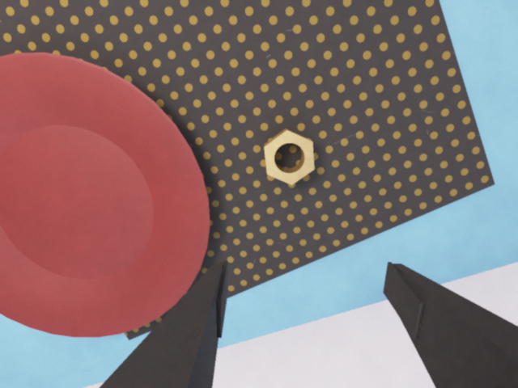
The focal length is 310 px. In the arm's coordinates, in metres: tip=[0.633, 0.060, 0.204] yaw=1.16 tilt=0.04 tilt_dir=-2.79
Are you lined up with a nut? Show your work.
Nut: at (293, 171)
Spot straight below the gripper: (282, 181)
Gap right in the picture ≈ 0.008 m
Gap up in the picture ≈ 0.012 m
Picture right, in the arm's axes = (cos(yaw), sin(yaw)) = (cos(1.16), sin(1.16)) = (0.399, 0.917)
Picture up, in the arm's axes = (-sin(yaw), cos(yaw)) = (-0.917, 0.399)
Move = gap right * picture right + gap up * picture up = 0.008 * (0.399, 0.917) + 0.012 * (-0.917, 0.399) = (-0.008, 0.012) m
New position = tip + move = (0.633, 0.060) + (-0.008, 0.012) = (0.625, 0.072) m
Length of the move = sqrt((-0.008)^2 + 0.012^2) = 0.014 m
Lined up (within 0.02 m)? 0.014 < 0.02, so yes
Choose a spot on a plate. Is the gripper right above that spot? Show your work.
Plate: at (92, 200)
Spot straight below the gripper: (282, 181)
Gap right in the picture ≈ -0.170 m
Gap up in the picture ≈ -0.021 m
Picture right, in the arm's axes = (cos(yaw), sin(yaw)) = (cos(1.16), sin(1.16)) = (0.399, 0.917)
Picture up, in the arm's axes = (-sin(yaw), cos(yaw)) = (-0.917, 0.399)
Move = gap right * picture right + gap up * picture up = -0.170 * (0.399, 0.917) + (-0.021) * (-0.917, 0.399) = (-0.049, -0.164) m
New position = tip + move = (0.633, 0.060) + (-0.049, -0.164) = (0.584, -0.104) m
Length of the move = sqrt((-0.049)^2 + (-0.164)^2) = 0.171 m
Lined up (within 0.02 m)? 0.171 >= 0.02, so no
